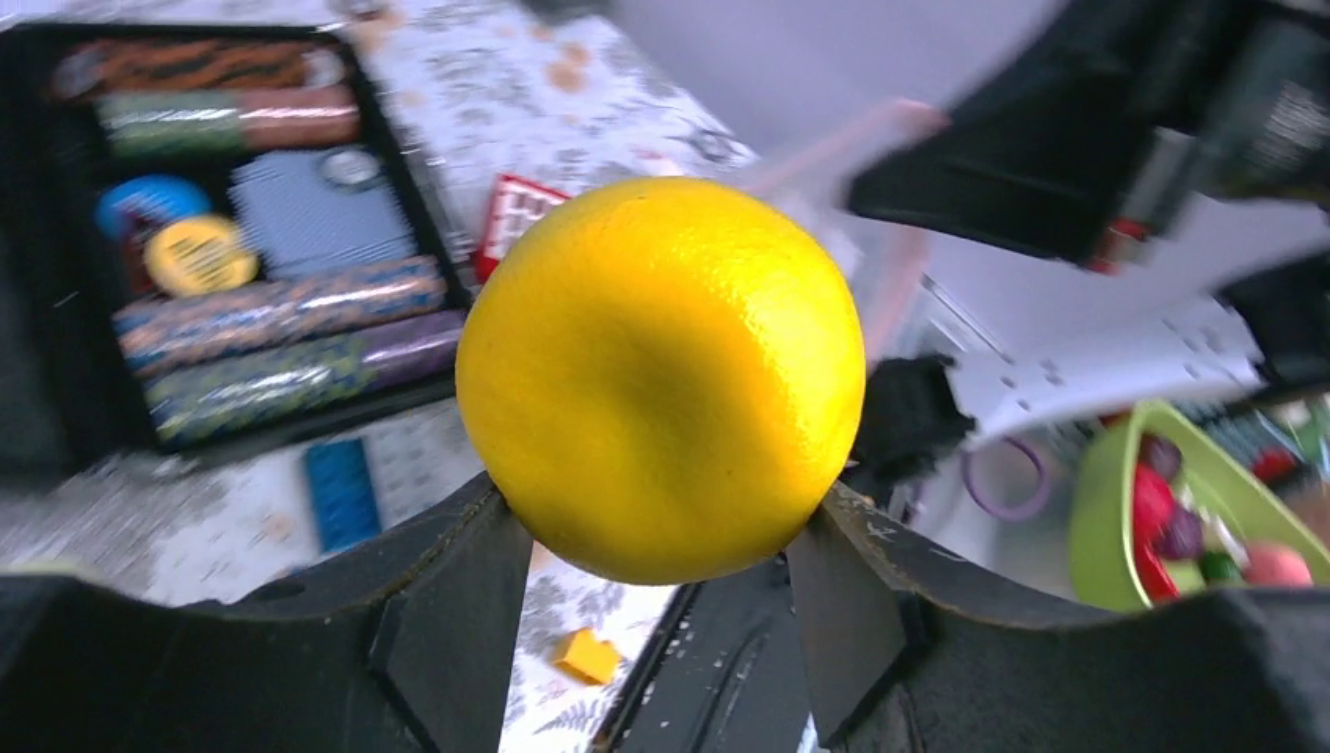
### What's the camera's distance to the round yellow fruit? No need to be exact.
Roughly 10 centimeters from the viewpoint.

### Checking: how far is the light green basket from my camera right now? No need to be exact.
Approximately 77 centimeters.

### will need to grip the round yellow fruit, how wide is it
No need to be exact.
The round yellow fruit: about 7 centimeters.

